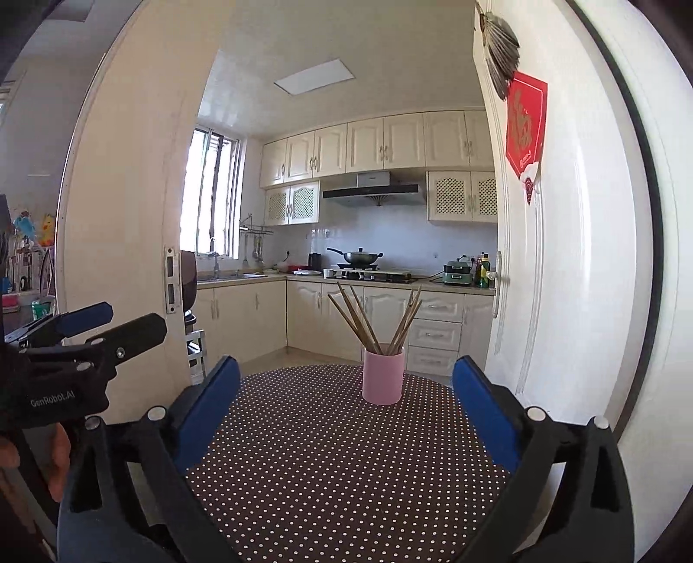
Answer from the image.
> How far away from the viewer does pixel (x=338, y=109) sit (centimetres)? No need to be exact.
Close to 204 centimetres.
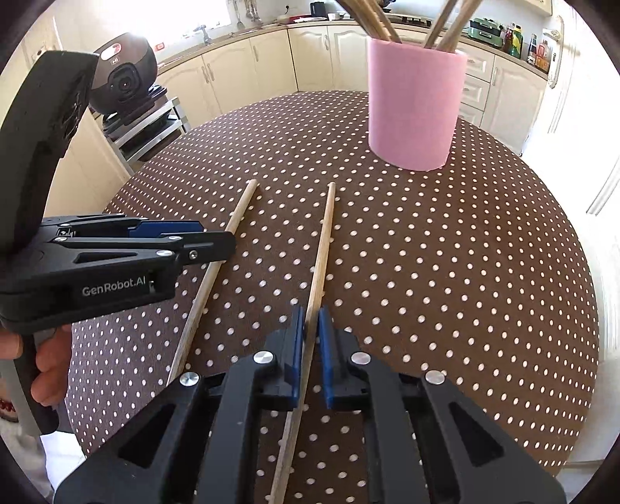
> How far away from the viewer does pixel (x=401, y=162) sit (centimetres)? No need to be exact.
Close to 18 centimetres.
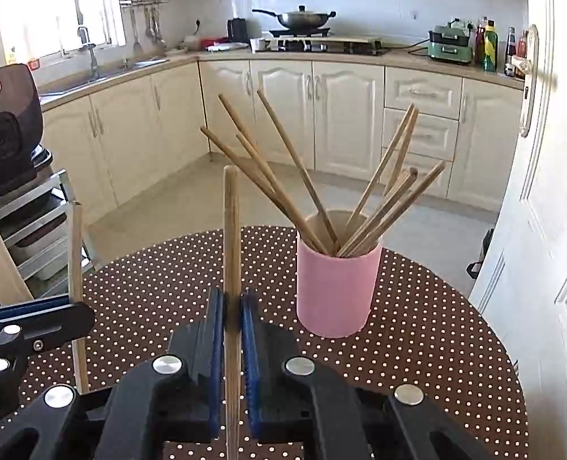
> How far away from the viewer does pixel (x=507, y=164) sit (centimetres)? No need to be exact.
Close to 147 centimetres.
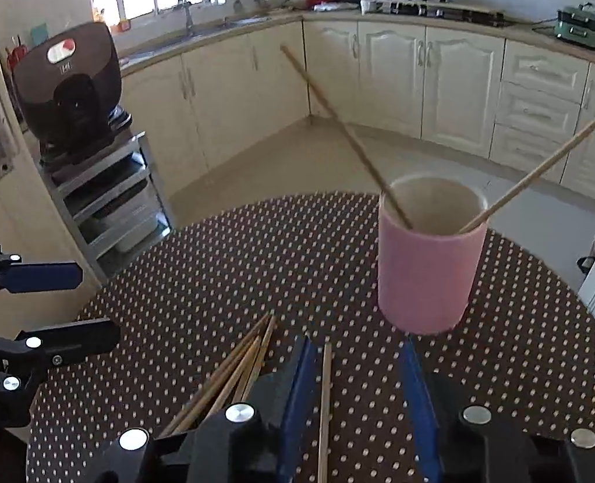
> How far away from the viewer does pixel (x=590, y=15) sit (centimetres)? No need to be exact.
Close to 97 centimetres.
